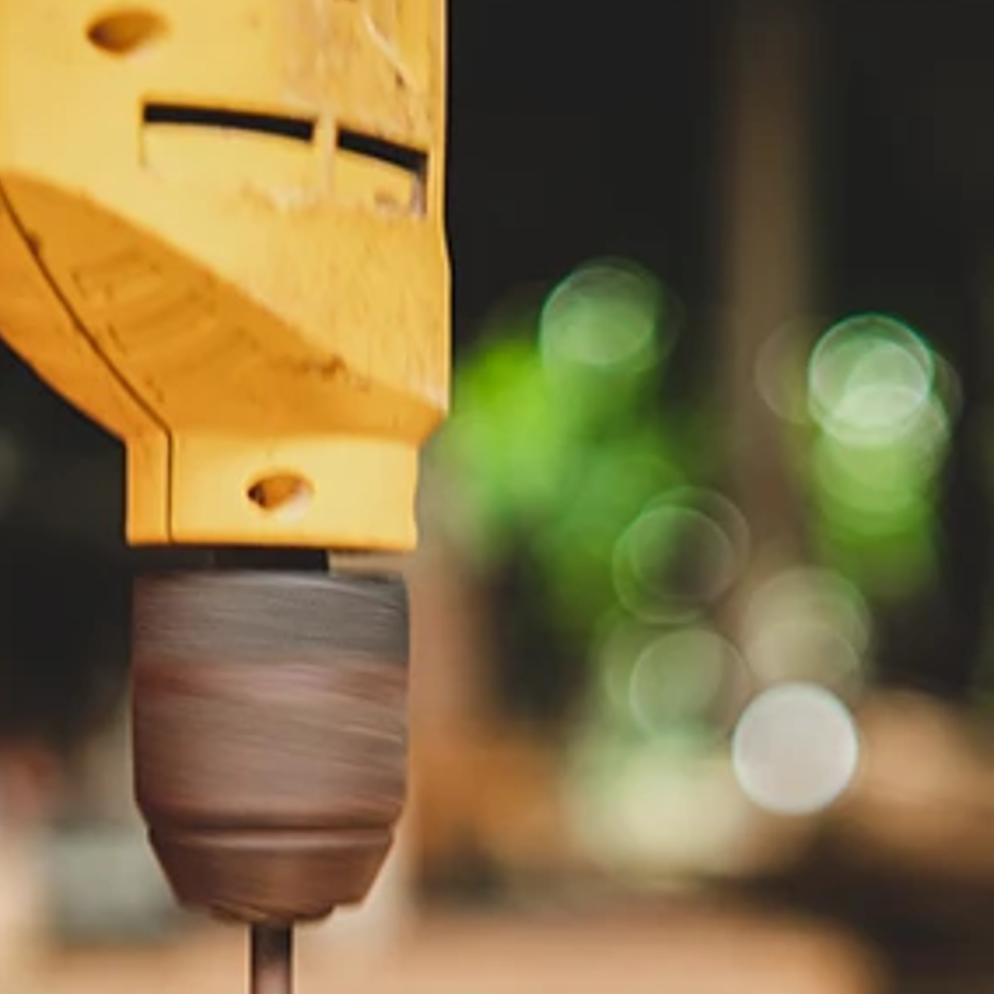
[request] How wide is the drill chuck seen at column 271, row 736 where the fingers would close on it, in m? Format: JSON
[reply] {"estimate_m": 0.04}
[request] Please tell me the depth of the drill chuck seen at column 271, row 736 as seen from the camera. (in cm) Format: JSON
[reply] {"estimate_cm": 51}
